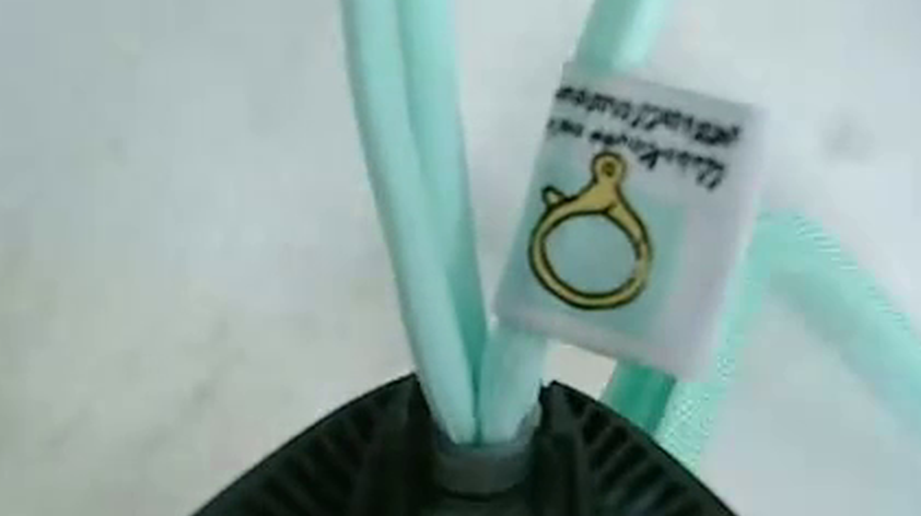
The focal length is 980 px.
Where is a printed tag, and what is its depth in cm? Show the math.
Location: (648, 171)
Opposite edges: (598, 350), (673, 87)
Apparent span = sqrt((673 - 598)**2 + (350 - 87)**2) = 273 px
Physical span ~ 3.1 cm
Distance = focal length * physical span / apparent span = 980 * 3.1 / 273 = 11.1 cm
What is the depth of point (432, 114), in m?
0.115
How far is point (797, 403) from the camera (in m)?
0.300
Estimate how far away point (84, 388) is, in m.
0.256
